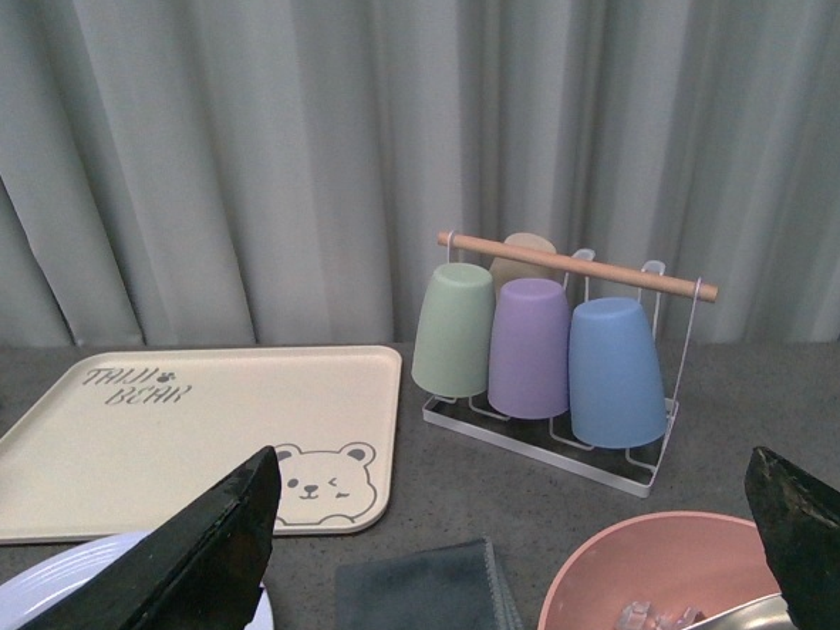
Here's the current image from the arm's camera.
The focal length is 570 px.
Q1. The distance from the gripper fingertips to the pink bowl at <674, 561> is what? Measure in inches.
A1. Something like 12.0 inches.

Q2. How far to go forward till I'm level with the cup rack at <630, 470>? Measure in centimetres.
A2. 30.0 centimetres along the approach axis.

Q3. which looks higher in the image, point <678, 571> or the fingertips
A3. In the image, the fingertips appear higher than point <678, 571>.

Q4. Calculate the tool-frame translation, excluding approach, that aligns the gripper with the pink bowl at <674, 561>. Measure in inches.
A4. The gripper should go 5.0 inches to the right and 9.0 inches down.

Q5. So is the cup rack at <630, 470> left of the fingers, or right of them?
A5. right

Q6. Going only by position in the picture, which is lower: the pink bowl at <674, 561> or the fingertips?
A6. The pink bowl at <674, 561> is lower in the picture.

